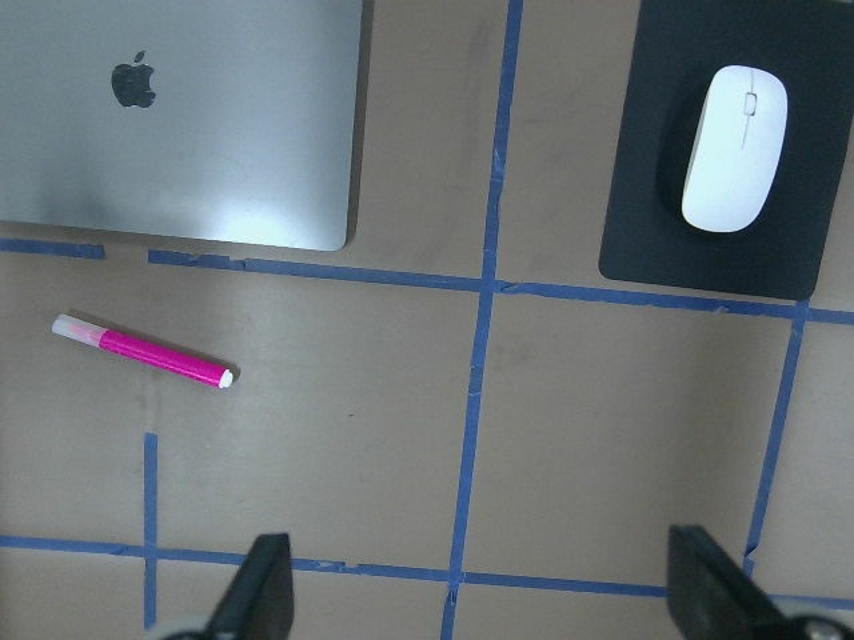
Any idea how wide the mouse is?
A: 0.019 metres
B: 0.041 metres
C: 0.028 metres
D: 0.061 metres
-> D
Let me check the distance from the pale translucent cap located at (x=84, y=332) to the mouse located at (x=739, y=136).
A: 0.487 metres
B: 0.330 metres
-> A
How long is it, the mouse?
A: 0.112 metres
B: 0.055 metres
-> A
